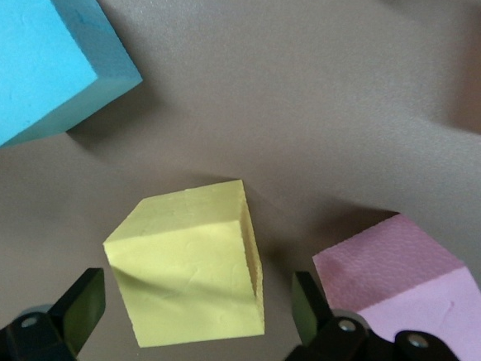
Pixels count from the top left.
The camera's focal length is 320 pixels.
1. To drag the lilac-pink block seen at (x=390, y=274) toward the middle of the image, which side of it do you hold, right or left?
left
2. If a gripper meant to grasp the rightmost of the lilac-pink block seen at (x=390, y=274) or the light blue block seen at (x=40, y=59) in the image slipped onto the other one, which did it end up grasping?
the light blue block
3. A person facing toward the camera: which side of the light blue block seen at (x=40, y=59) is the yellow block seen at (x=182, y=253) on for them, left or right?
left
